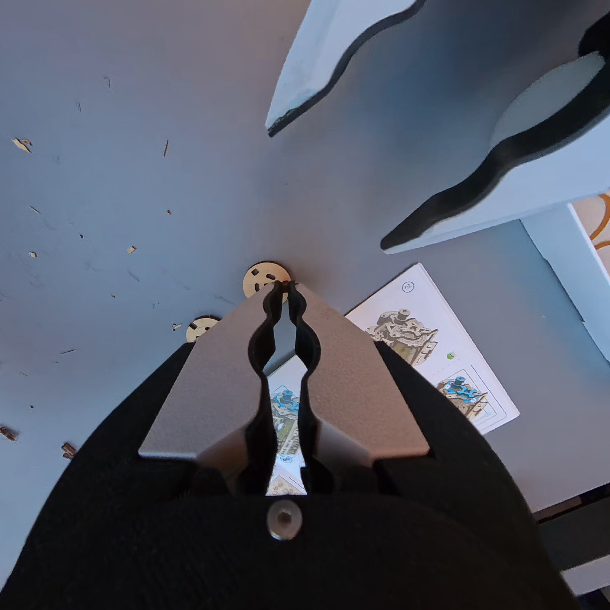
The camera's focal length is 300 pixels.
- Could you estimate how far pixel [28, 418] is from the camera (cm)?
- around 18.2cm
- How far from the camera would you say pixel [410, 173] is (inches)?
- around 5.7in
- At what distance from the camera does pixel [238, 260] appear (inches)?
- around 6.1in
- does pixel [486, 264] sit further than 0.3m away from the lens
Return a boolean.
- false
